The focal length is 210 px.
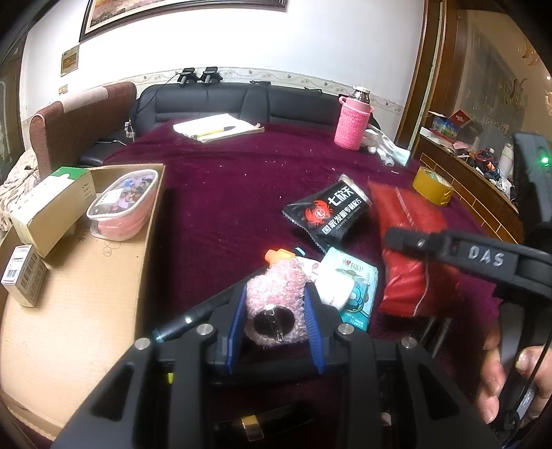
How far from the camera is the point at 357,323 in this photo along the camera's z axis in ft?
0.462

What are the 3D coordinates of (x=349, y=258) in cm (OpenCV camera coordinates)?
(7.1, 2.5, 19.2)

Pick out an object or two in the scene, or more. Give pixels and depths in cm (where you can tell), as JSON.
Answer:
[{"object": "cardboard box", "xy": [90, 297]}, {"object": "pale blue pack", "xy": [357, 292]}, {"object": "black snack packet", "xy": [326, 216], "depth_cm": 21.4}]

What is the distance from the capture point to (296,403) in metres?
0.098

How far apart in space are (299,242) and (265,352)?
0.402ft

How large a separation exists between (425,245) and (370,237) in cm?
14.1

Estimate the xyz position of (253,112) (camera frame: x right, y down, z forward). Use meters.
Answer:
(-0.146, -0.802, 1.256)

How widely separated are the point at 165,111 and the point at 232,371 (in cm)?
160.2

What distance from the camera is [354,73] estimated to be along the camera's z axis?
1.289 meters

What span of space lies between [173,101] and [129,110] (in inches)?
16.97

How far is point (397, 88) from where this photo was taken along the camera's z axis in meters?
1.343

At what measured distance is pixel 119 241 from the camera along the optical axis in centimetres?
17.3

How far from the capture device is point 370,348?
0.063m

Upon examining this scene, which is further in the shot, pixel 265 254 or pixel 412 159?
pixel 412 159

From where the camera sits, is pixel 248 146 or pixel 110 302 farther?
pixel 248 146

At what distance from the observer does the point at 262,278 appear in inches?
4.64

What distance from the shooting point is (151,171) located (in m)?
0.222

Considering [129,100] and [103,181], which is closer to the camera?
[103,181]
